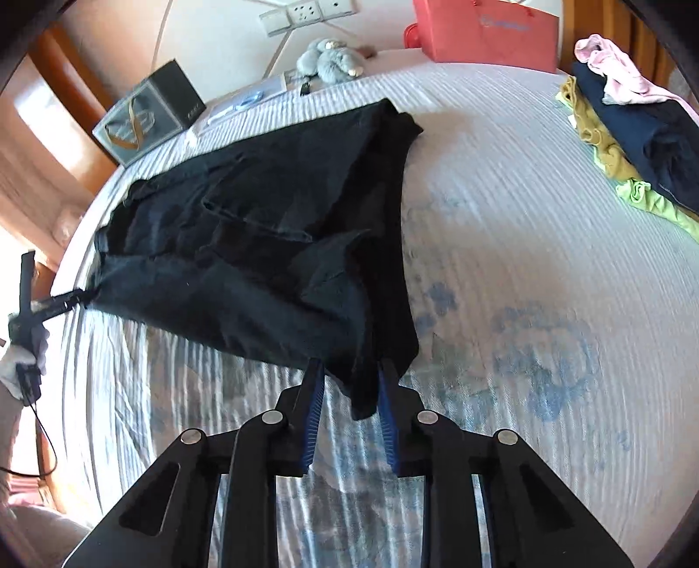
z offset the point at (x=204, y=145) from the point at (x=363, y=157) (centimeters): 16
camera depth of the point at (x=543, y=289) (centimeters): 15
3D dist the point at (x=497, y=358) to the point at (x=282, y=334) (centimeters): 13
depth reading for the point at (x=497, y=358) (centimeters): 14
direct distance the point at (x=563, y=361)–the point at (x=204, y=145) (centimeters): 54
